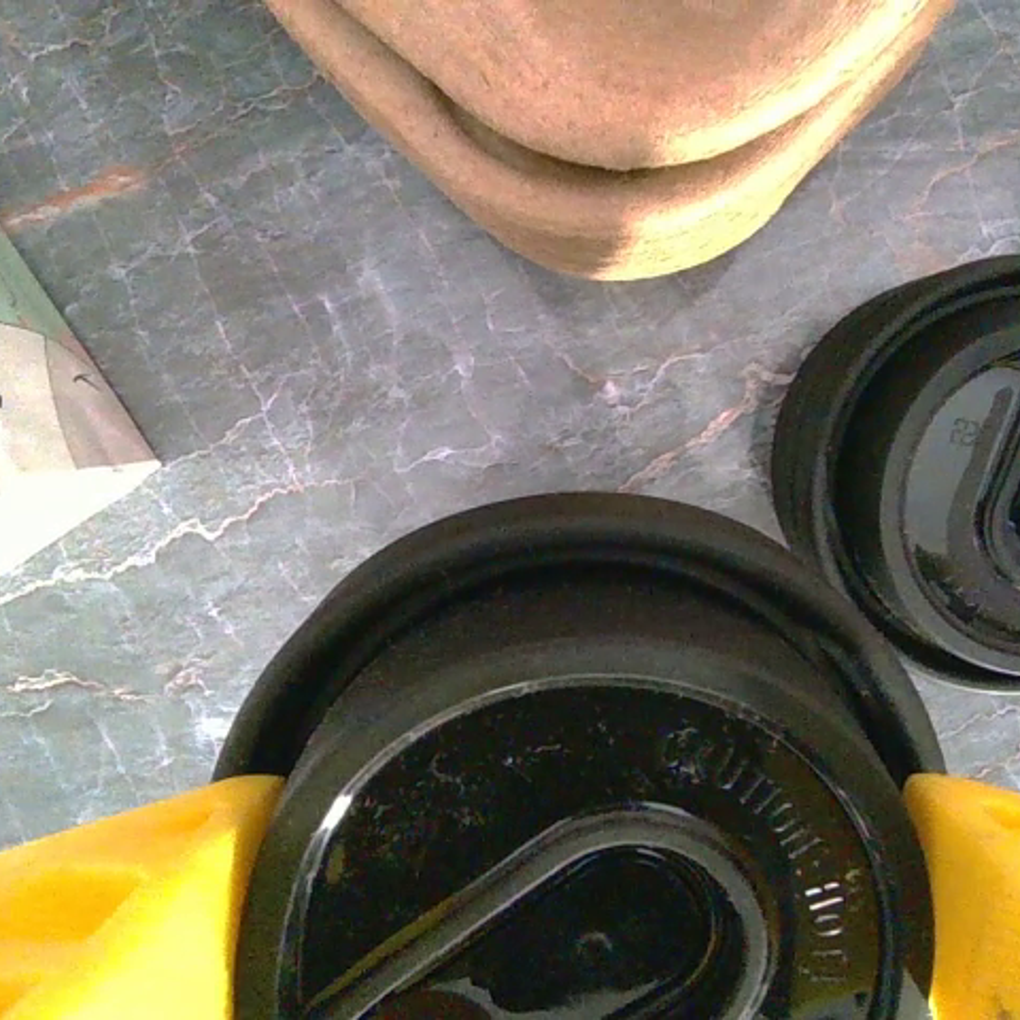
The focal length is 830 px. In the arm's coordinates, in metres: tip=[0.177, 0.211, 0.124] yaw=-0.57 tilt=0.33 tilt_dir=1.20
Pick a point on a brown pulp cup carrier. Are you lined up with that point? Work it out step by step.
Brown pulp cup carrier: at (619, 137)
Spot straight below the gripper: (600, 815)
Error right in the image ≈ 0.002 m
Error up in the image ≈ 0.077 m
Image right, in the arm's axes = (cos(yaw), sin(yaw)) = (cos(-0.57), sin(-0.57)) = (0.842, -0.540)
Image up, in the arm's axes = (-sin(yaw), cos(yaw)) = (0.540, 0.842)
Move = error right × image right + error up × image up = 0.002 × (0.842, -0.540) + 0.077 × (0.540, 0.842) = (0.043, 0.064) m
New position = tip + move = (0.177, 0.211) + (0.043, 0.064) = (0.220, 0.275) m
Distance to move = √(0.043² + 0.064²) = 0.077 m
Lined up (within 0.02 m)? 0.077 ≥ 0.02, so no
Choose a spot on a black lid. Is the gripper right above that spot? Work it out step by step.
Black lid: at (600, 753)
Spot straight below the gripper: (600, 815)
Error right in the image ≈ 0.000 m
Error up in the image ≈ 0.012 m
Image right, in the arm's axes = (cos(yaw), sin(yaw)) = (cos(-0.57), sin(-0.57)) = (0.842, -0.540)
Image up, in the arm's axes = (-sin(yaw), cos(yaw)) = (0.540, 0.842)
Move = error right × image right + error up × image up = 0.000 × (0.842, -0.540) + 0.012 × (0.540, 0.842) = (0.006, 0.010) m
New position = tip + move = (0.177, 0.211) + (0.006, 0.010) = (0.183, 0.221) m
Distance to move = √(0.006² + 0.010²) = 0.012 m
Lined up (within 0.02 m)? 0.012 < 0.02, so yes
